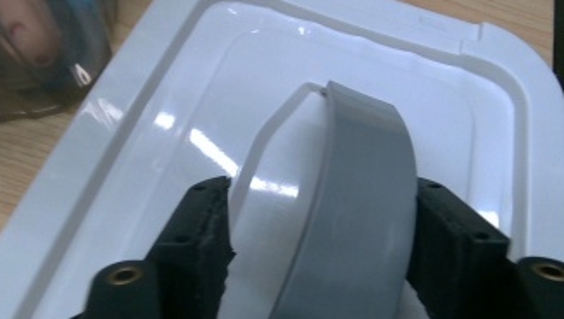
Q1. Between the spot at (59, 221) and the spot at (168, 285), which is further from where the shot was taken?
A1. the spot at (59, 221)

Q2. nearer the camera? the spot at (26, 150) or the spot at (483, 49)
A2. the spot at (26, 150)

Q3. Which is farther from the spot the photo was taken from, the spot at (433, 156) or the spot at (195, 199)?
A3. the spot at (433, 156)

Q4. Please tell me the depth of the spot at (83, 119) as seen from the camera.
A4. 13.9 centimeters

